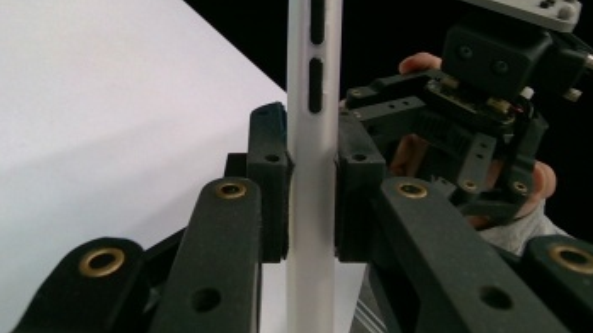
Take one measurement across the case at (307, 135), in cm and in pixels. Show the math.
Real size ≈ 1.2 cm
Opposite edges: (288, 135), (337, 136)
Size in the image = √((337 - 288)² + (136 - 135)²) = 49 px
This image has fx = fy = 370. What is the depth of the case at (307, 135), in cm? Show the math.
Distance from the camera = focal length × real size / size in the image = 370 × 1.2 / 49 = 9.1 cm
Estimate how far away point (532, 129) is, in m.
0.197
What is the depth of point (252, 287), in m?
0.052
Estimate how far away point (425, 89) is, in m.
0.218
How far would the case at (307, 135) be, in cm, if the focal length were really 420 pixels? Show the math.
Distance from the camera = focal length × real size / size in the image = 420 × 1.2 / 49 = 10.3 cm
